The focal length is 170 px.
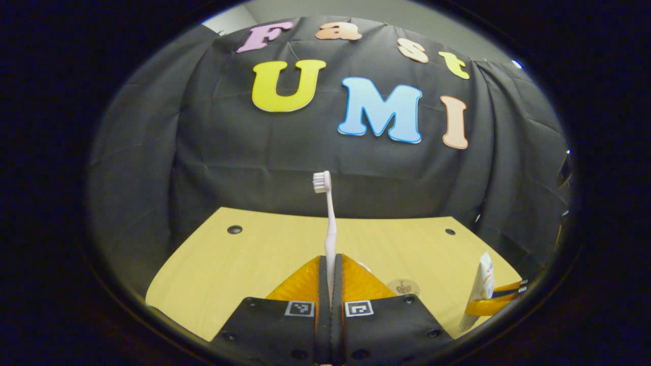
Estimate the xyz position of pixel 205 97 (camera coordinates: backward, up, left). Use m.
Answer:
(-0.500, 0.486, 0.576)

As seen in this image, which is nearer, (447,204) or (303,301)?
(303,301)

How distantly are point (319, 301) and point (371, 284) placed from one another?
0.039 meters

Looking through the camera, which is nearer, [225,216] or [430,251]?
[430,251]

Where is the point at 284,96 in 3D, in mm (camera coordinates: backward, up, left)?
(-546, 412, 164)

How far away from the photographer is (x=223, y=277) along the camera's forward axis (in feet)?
0.962

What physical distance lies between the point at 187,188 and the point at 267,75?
29.67 inches

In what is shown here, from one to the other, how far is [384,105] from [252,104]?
537mm

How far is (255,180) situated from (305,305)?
26.03 inches

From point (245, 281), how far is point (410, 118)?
842mm

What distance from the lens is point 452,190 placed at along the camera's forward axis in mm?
678

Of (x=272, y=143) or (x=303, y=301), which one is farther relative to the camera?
(x=272, y=143)

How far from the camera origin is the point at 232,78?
19.16 inches

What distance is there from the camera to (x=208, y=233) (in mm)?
448

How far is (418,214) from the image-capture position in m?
0.721

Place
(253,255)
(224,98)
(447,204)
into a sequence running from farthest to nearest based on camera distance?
(447,204)
(224,98)
(253,255)

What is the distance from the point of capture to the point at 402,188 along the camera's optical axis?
0.671m

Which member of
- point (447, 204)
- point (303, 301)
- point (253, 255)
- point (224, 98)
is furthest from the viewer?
point (447, 204)

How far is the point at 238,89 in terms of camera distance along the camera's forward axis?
51.3 cm

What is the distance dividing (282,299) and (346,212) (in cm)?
64.6

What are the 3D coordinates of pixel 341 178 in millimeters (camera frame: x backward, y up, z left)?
(-657, 39, -64)

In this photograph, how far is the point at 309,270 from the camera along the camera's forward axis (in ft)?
0.377

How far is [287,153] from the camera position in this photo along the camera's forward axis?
621mm
